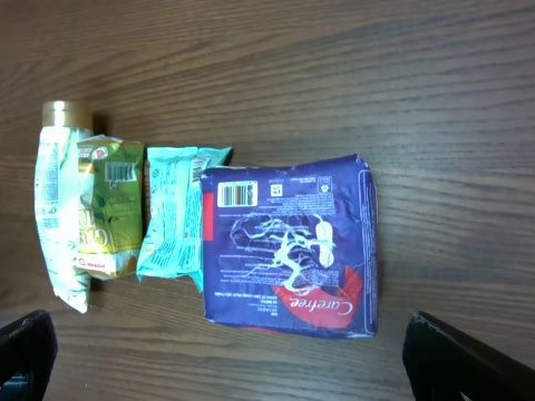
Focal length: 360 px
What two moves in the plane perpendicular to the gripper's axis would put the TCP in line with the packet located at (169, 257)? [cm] The sideways and vertical offset from the gripper's axis to the packet located at (169, 257) is 5.3 cm to the left and 11.1 cm down.
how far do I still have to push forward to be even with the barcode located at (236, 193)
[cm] Approx. 18.0 cm.
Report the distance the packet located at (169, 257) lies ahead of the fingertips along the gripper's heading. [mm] 200 mm in the pointing direction.
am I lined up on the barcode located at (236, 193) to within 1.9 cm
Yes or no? no
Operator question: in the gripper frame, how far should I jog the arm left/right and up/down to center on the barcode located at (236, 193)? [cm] You'd move 0.6 cm to the right and 3.9 cm down.
